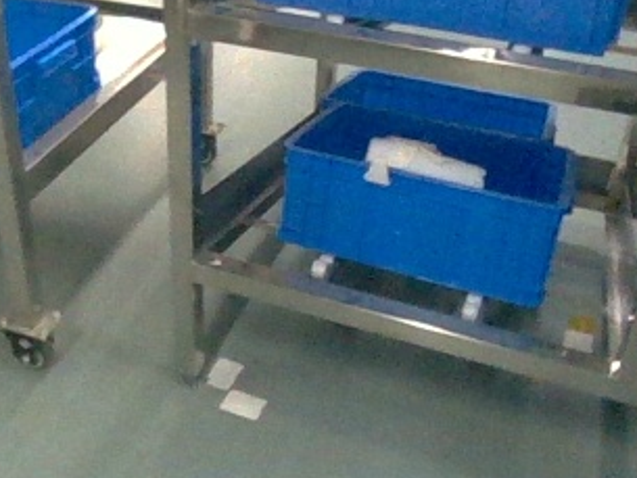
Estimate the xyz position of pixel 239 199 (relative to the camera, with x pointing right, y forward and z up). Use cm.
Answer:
(-14.6, 152.5, 7.4)

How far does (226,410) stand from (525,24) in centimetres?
80.3

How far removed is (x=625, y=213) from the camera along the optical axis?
5.425 feet

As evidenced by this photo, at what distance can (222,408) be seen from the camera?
1444 millimetres

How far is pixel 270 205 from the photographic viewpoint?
1585 millimetres

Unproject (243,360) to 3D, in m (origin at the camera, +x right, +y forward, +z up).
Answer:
(-0.139, 1.545, -0.217)

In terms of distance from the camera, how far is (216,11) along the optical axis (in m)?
1.082

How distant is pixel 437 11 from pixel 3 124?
641 millimetres

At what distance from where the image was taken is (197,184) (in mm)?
1252

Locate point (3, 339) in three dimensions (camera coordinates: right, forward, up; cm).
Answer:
(-58.5, 154.1, -18.6)

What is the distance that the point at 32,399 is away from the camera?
4.675ft

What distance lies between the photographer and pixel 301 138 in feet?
4.562

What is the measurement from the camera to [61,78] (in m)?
1.388

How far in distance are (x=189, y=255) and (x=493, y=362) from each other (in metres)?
0.479

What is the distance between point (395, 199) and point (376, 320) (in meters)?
0.183

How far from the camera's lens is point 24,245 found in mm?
1329

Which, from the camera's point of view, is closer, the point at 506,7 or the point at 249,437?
the point at 506,7

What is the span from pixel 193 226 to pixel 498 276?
0.463m

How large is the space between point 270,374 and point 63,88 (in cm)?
61.9
